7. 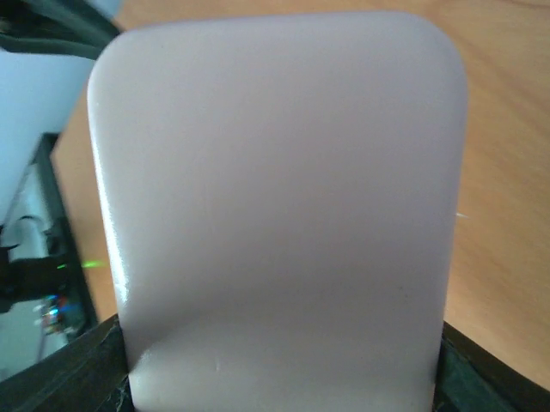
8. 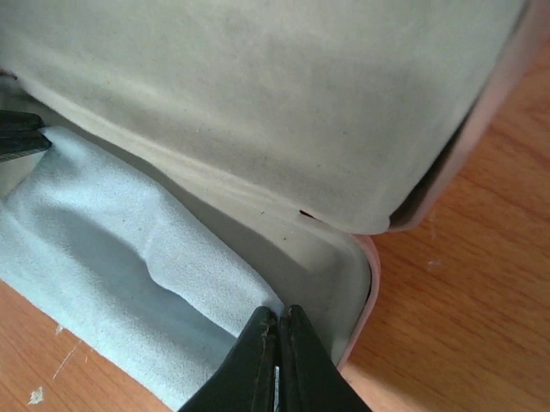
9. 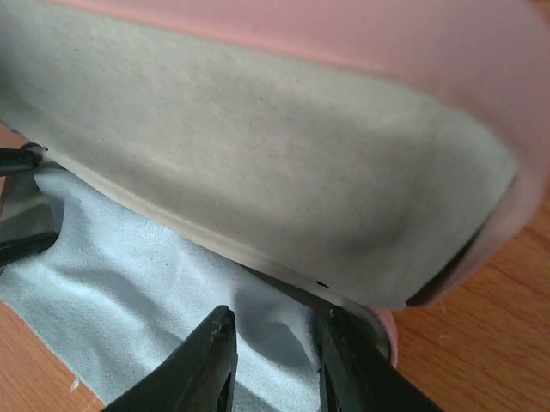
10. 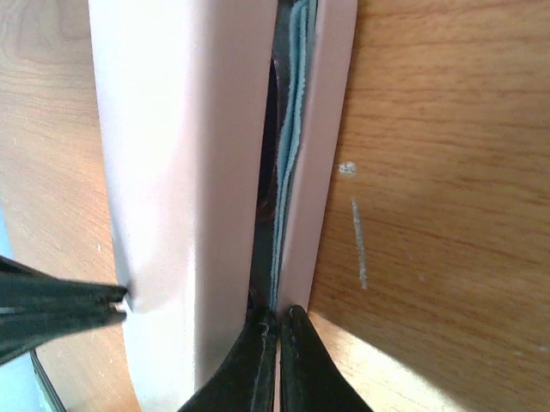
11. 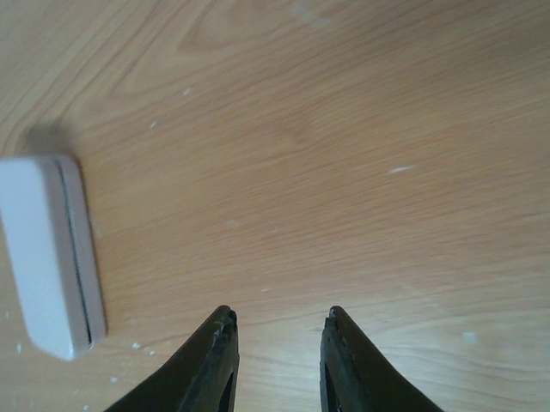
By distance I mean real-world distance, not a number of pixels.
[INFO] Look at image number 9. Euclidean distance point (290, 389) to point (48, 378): 11.9 cm
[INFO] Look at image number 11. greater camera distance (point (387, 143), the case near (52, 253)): the case near (52, 253)
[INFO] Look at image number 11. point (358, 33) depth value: 15.8 cm
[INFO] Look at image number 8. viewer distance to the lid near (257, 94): 8.5 cm
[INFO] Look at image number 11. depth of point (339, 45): 16.2 cm
